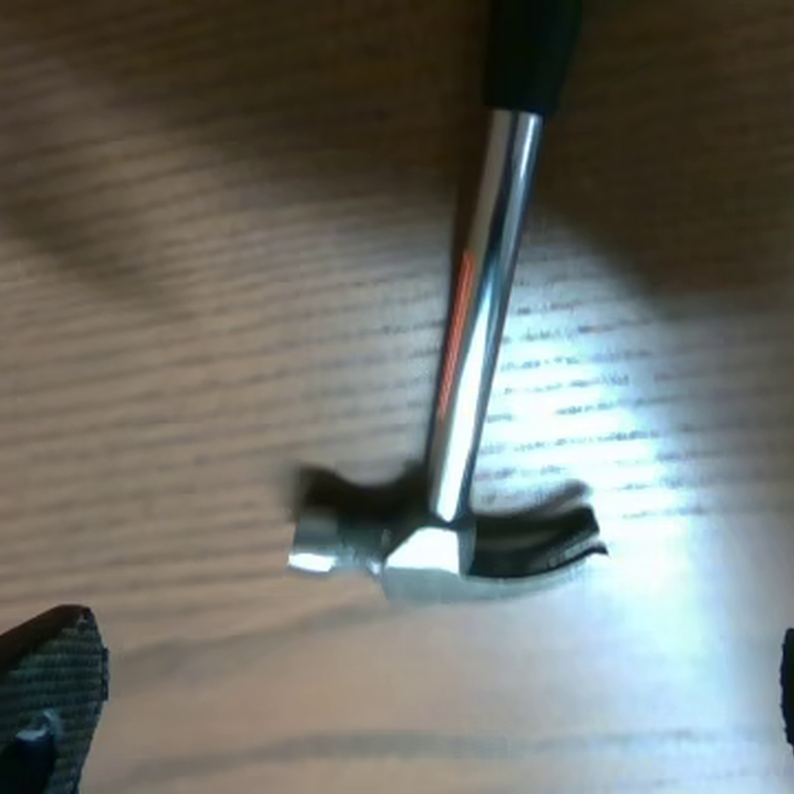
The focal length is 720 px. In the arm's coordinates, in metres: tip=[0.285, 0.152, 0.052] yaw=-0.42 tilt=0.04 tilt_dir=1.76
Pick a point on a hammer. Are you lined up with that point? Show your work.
Hammer: pixel (400, 530)
Spot straight below the gripper: (448, 450)
Error right in the image ≈ -0.010 m
Error up in the image ≈ -0.019 m
Image right, in the arm's axes = (cos(yaw), sin(yaw)) = (cos(-0.42), sin(-0.42)) = (0.913, -0.408)
Image up, in the arm's axes = (-sin(yaw), cos(yaw)) = (0.408, 0.913)
Move = error right * image right + error up * image up = -0.010 * (0.913, -0.408) + (-0.019) * (0.408, 0.913) = (-0.017, -0.013) m
Target = tip + move = (0.285, 0.152) + (-0.017, -0.013) = (0.268, 0.139) m
Length of the move = sqrt((-0.017)^2 + (-0.013)^2) = 0.021 m
Lined up (within 0.02 m)? 0.021 >= 0.02, so no
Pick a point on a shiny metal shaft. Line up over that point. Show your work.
Shiny metal shaft: pixel (512, 146)
Spot straight below the gripper: (448, 450)
Error right in the image ≈ 0.010 m
Error up in the image ≈ 0.059 m
Image right, in the arm's axes = (cos(yaw), sin(yaw)) = (cos(-0.42), sin(-0.42)) = (0.913, -0.408)
Image up, in the arm's axes = (-sin(yaw), cos(yaw)) = (0.408, 0.913)
Move = error right * image right + error up * image up = 0.010 * (0.913, -0.408) + 0.059 * (0.408, 0.913) = (0.033, 0.050) m
Target = tip + move = (0.285, 0.152) + (0.033, 0.050) = (0.318, 0.202) m
Length of the move = sqrt(0.033^2 + 0.050^2) = 0.060 m
Already lined up (within 0.02 m)? 0.060 >= 0.02, so no
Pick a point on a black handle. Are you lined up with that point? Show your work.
Black handle: pixel (521, 65)
Spot straight below the gripper: (448, 450)
Error right in the image ≈ 0.011 m
Error up in the image ≈ 0.072 m
Image right, in the arm's axes = (cos(yaw), sin(yaw)) = (cos(-0.42), sin(-0.42)) = (0.913, -0.408)
Image up, in the arm's axes = (-sin(yaw), cos(yaw)) = (0.408, 0.913)
Move = error right * image right + error up * image up = 0.011 * (0.913, -0.408) + 0.072 * (0.408, 0.913) = (0.039, 0.061) m
Target = tip + move = (0.285, 0.152) + (0.039, 0.061) = (0.324, 0.213) m
Length of the move = sqrt(0.039^2 + 0.061^2) = 0.072 m
Lined up (within 0.02 m)? 0.072 >= 0.02, so no
